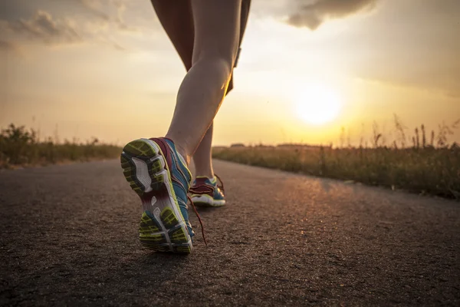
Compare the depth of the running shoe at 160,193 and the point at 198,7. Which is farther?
the point at 198,7
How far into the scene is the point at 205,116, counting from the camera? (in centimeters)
110.4 centimetres
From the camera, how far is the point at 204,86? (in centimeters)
110.7 centimetres
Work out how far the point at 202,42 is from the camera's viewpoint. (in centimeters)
116.6 centimetres
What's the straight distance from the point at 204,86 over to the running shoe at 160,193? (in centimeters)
28.7 centimetres
